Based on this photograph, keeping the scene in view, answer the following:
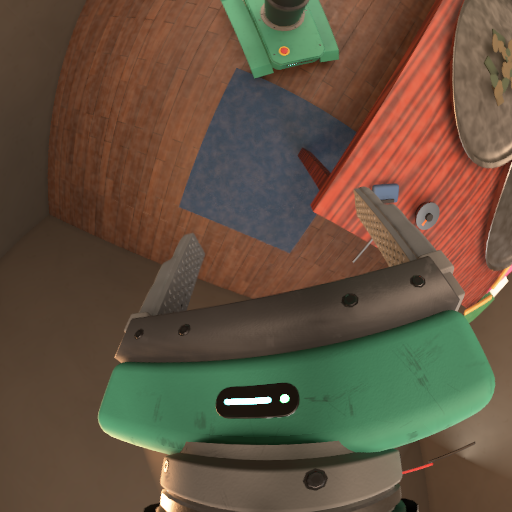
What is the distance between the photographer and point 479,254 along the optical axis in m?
0.724

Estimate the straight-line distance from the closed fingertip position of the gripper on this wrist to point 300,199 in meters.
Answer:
1.329

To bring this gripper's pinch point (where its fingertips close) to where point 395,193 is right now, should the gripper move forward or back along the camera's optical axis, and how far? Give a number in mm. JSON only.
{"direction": "forward", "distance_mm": 433}

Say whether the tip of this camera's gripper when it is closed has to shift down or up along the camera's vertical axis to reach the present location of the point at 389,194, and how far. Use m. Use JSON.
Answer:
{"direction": "up", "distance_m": 0.160}

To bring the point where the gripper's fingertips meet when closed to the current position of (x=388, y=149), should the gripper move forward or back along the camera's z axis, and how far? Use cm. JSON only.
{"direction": "forward", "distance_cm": 37.6}

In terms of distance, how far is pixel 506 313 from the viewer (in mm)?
1138

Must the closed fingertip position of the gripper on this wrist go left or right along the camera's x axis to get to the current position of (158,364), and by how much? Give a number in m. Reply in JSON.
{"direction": "left", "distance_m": 0.041}

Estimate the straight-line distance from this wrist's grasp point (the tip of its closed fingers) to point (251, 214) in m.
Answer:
1.357

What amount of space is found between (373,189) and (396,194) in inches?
3.20

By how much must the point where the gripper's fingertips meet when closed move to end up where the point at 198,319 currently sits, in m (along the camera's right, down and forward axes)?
(-0.030, 0.043, -0.081)

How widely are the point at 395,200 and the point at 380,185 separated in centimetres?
7.4

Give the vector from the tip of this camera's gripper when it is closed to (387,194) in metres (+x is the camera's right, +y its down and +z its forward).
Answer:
(0.377, -0.160, 0.437)

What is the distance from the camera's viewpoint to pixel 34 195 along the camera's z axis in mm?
1187

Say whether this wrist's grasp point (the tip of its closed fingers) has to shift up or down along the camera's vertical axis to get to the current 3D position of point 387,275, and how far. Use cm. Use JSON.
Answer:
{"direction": "down", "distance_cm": 2.8}

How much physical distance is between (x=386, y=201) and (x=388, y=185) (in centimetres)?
4.9

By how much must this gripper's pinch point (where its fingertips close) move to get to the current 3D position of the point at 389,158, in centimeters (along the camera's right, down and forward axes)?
(37.1, -25.7, 39.1)

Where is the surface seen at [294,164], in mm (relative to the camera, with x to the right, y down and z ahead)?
(227, -540, 1272)

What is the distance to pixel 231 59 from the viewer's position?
3.000 ft

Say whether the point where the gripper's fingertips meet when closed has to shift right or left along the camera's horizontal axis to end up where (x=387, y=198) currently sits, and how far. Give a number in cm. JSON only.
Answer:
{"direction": "right", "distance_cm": 38.1}

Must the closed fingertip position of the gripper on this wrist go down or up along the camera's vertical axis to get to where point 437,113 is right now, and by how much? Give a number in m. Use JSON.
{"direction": "up", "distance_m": 0.396}
